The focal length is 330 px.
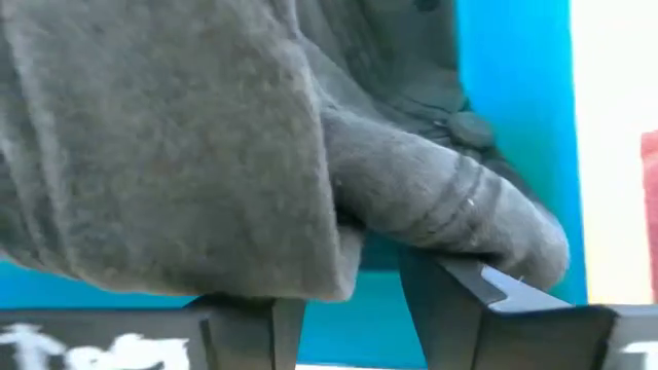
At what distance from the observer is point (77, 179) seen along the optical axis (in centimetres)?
6.6

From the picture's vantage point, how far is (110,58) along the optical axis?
6.3cm

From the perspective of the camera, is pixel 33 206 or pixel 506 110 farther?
pixel 506 110

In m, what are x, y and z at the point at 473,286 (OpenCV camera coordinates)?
(0.028, 0.019, 0.065)

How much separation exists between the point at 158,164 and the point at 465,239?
67 mm

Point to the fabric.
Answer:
[206,134]

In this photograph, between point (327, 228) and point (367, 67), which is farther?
point (367, 67)

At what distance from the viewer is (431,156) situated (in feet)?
0.244

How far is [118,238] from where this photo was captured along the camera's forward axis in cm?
6.6

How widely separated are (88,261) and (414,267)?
2.95 inches

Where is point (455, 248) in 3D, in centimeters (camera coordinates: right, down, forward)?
(3.0, 1.4, 7.8)

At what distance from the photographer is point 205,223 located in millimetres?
65

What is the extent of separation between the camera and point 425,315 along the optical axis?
8.3 cm

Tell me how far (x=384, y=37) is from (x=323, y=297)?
0.098 metres

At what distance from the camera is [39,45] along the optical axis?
2.53 inches

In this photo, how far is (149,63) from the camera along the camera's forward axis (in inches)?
2.47

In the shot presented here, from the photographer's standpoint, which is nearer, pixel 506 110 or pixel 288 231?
pixel 288 231
